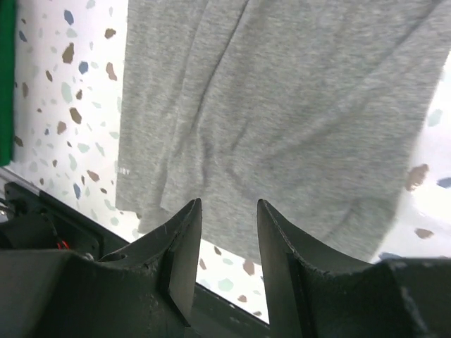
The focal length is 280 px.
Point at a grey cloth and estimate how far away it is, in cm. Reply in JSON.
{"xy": [290, 103], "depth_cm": 21.1}
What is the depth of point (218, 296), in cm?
29.7
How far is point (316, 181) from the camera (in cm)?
21.8
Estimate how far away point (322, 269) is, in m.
0.061
